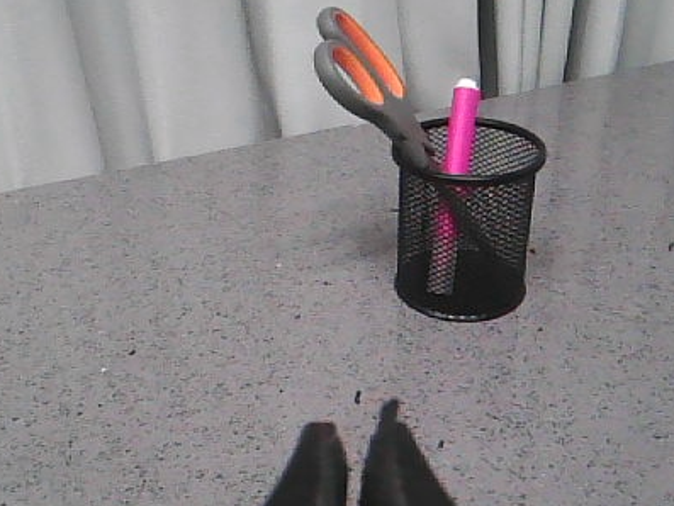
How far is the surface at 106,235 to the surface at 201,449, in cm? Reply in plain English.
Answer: The distance separating the surface at 106,235 and the surface at 201,449 is roughly 23.1 centimeters.
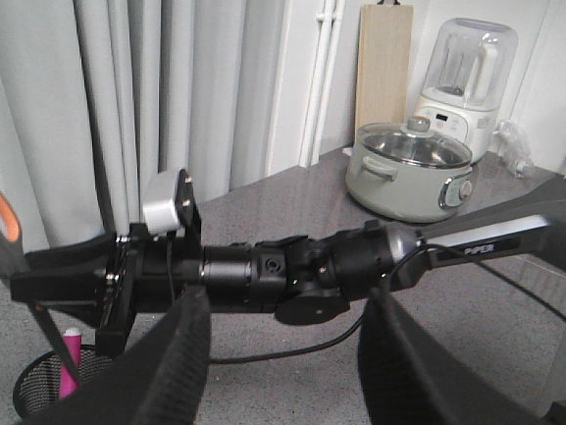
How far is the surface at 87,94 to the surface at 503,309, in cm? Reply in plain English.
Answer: The distance separating the surface at 87,94 and the surface at 503,309 is roughly 70.8 centimeters.
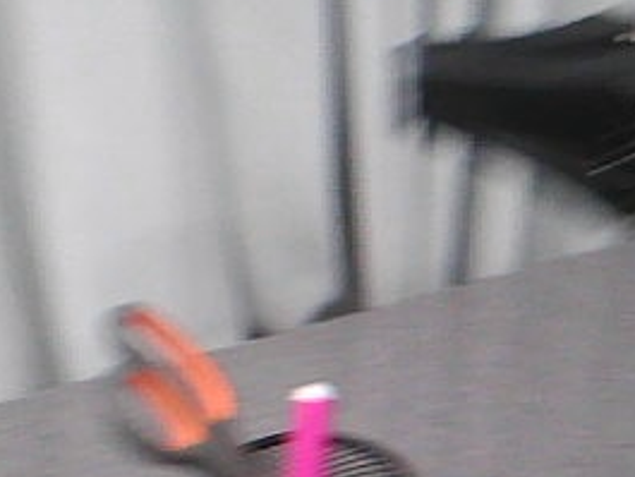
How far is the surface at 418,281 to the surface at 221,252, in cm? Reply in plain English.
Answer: The distance separating the surface at 418,281 and the surface at 221,252 is roughly 19.7 centimeters.
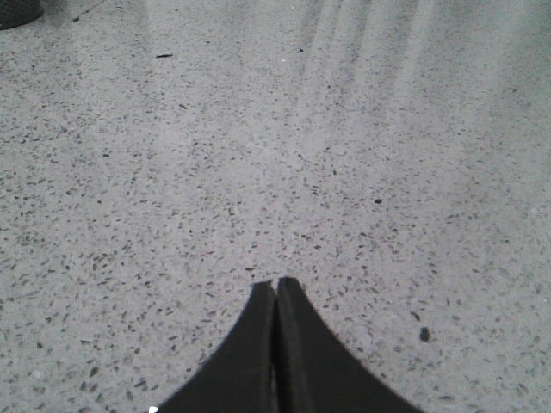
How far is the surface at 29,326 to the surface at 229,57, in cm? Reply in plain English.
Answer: The distance separating the surface at 29,326 and the surface at 229,57 is roughly 22.8 centimeters.
